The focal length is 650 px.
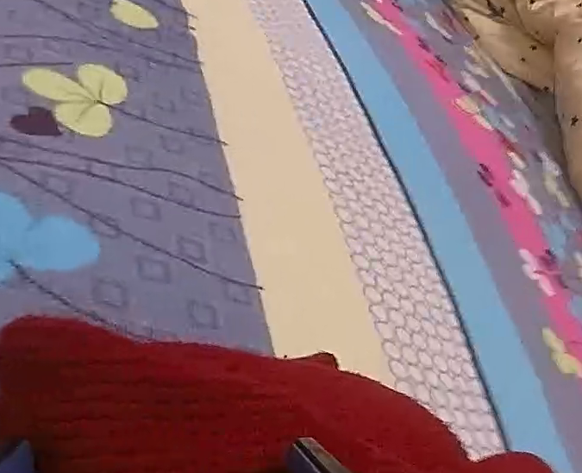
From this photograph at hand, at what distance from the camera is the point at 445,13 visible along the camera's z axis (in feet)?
4.427

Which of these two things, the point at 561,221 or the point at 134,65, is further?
the point at 561,221

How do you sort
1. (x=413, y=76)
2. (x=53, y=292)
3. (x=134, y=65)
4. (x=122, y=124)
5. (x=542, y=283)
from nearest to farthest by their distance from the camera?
(x=53, y=292), (x=122, y=124), (x=134, y=65), (x=542, y=283), (x=413, y=76)

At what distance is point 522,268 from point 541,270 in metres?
0.067

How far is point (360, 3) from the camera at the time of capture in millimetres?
943

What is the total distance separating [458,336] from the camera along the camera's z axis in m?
0.482

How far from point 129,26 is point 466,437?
384mm

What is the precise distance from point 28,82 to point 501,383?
1.334 ft

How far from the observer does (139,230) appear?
333 millimetres

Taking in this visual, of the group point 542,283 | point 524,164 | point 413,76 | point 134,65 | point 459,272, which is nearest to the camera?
point 134,65

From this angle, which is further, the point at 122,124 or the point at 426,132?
the point at 426,132

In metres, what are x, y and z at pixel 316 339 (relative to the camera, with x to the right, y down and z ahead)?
(0.016, 0.059, 0.371)

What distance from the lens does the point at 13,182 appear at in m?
0.298

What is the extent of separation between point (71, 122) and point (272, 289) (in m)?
0.152

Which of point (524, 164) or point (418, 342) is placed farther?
point (524, 164)

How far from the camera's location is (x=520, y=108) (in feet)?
4.009

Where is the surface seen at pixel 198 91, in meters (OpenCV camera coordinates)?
(-0.066, -0.108, 0.464)

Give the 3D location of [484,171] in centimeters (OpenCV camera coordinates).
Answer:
(25.5, -8.7, 81.7)

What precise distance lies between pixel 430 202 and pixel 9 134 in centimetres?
40.6

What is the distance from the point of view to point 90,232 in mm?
310

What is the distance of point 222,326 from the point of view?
1.076 ft

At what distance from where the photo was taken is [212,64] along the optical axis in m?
0.503

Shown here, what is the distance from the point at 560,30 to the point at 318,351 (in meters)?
1.119
